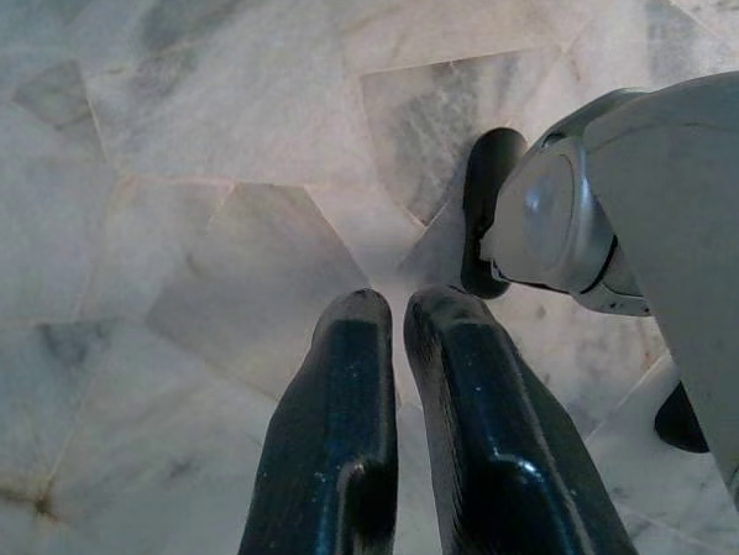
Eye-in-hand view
(1) Not the pixel distance, the real one: how far is the marble floor at x=189, y=126 from point x=19, y=252, in centimetres? A rough figure will do.
Solution: Approximately 29 cm
(2) Checking: how far is point x=247, y=88 from my camera right now, in centimetres? A rough figure will do.
Solution: Approximately 61 cm
(3) What's the distance between point x=3, y=79 and point x=513, y=66, in centimetres? A rough figure will do.
Solution: Approximately 64 cm
(4) Roughly how far is point x=375, y=31 from point x=648, y=499 in the actual scene, in centimetres? A rough figure will do.
Solution: Approximately 68 cm
(5) 100 cm: is the marble floor at x=189, y=126 farther than that from the camera? Yes or no?
Solution: No
(6) Tell me the distance from the camera to point x=19, y=252. Measure in centimetres. A rough figure will do.
Solution: Approximately 66 cm
